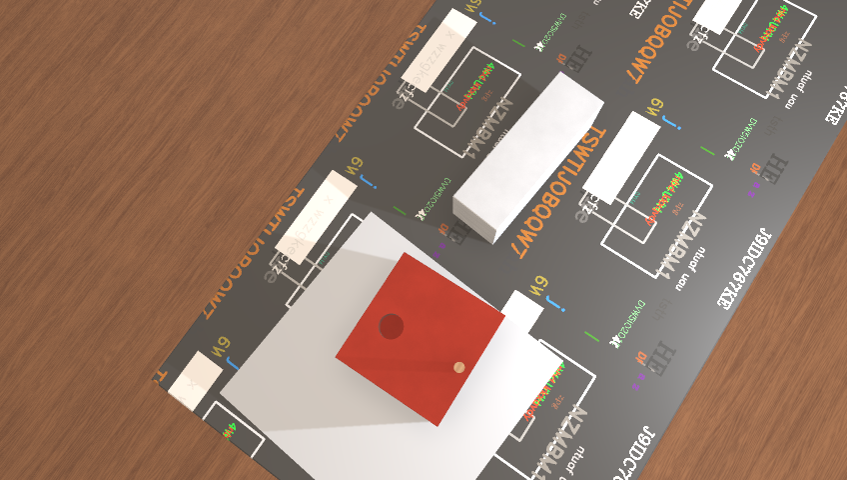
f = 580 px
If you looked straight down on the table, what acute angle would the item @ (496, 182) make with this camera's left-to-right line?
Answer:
50°
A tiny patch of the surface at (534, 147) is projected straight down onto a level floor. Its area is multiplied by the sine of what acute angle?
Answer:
90°
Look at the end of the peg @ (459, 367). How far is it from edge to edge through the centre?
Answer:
1 cm
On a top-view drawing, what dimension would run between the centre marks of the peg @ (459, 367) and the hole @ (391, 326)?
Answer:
8 cm
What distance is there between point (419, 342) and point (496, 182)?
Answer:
19 cm
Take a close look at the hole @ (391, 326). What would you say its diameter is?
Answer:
3 cm
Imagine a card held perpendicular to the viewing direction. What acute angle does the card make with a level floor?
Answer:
13°
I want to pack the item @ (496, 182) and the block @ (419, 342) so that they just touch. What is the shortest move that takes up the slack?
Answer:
7 cm
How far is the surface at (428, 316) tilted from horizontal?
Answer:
0°
